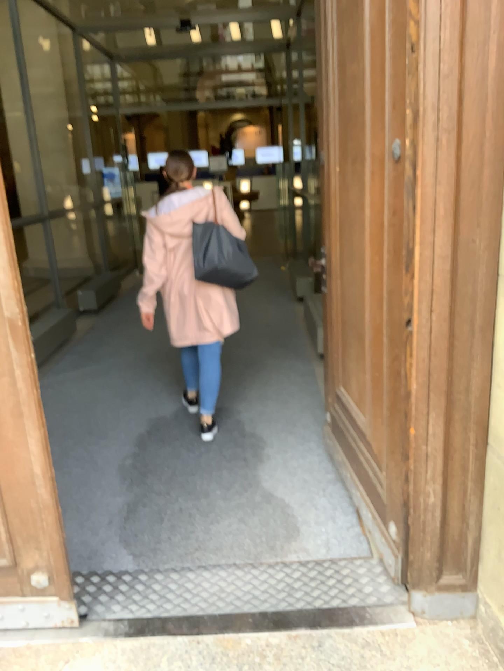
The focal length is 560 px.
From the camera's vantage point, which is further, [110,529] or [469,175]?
[110,529]

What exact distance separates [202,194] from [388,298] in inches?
60.8

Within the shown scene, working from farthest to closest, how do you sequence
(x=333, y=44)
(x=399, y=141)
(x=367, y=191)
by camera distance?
(x=333, y=44) > (x=367, y=191) > (x=399, y=141)

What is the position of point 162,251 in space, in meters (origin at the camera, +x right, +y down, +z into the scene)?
(-0.48, -0.44, 3.01)

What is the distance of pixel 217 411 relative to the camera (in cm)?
361

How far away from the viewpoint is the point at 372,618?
186cm

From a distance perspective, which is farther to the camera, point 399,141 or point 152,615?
point 152,615

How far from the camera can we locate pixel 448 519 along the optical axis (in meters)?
1.77

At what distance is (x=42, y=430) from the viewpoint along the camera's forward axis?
5.55 feet

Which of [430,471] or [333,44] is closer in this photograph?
[430,471]

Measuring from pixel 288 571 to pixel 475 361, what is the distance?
3.63ft

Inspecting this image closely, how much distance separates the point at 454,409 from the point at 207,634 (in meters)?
1.07

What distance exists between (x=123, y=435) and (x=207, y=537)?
1.17 meters

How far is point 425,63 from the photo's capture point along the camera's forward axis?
55.7 inches

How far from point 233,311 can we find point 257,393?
0.98m

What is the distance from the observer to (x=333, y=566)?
85.1 inches

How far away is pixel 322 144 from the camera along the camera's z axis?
2.46 meters

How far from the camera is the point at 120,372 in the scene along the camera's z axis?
4453 millimetres

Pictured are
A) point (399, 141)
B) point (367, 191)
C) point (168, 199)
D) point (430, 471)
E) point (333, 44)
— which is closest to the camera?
point (399, 141)

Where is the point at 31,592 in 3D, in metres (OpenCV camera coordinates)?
(-0.73, 0.85, 1.86)

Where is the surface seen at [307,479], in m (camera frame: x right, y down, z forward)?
(0.27, 0.73, 2.80)

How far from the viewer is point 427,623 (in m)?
1.83

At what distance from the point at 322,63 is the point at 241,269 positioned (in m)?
1.02
